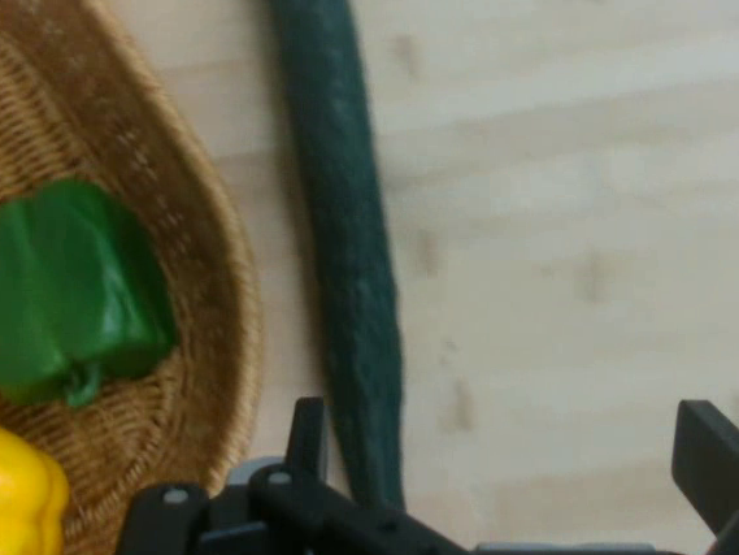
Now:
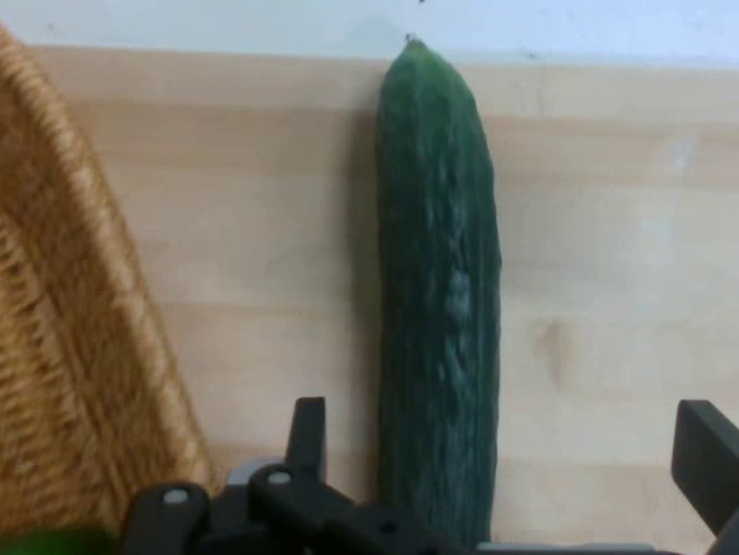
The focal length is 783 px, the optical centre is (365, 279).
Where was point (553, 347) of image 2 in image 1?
[412, 55]
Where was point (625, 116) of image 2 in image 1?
out of view
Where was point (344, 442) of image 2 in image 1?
[275, 148]
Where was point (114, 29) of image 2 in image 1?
out of view
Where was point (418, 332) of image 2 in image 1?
[303, 36]
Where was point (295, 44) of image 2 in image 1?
out of view
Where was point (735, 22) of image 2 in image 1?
out of view
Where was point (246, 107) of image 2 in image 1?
out of view
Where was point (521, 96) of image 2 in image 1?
out of view
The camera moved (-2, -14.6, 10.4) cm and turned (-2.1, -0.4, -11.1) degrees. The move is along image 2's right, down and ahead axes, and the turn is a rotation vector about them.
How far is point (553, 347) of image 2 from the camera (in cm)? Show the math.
Match in image 1: (412, 55)
Lens distortion: small
Corrected for the turn = (412, 55) rotated by (2.1, 0.4, 11.1) degrees = (464, 38)
Parallax in y = 38 - 347 = -309 px
Pixels from centre = 38 - 279 = -241 px
Depth = (focal length * move down - pixels from centre * move ahead) / parallax = (783 * (-14.6) - (-241) * 10.4) / (-309) = (-11431.8 - (-2506.4)) / (-309) = -8925.4 / (-309) = 28.9 cm
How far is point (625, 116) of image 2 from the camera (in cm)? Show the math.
Match in image 1: out of view, so can't triangulate
Estimated depth ~ 30.3 cm
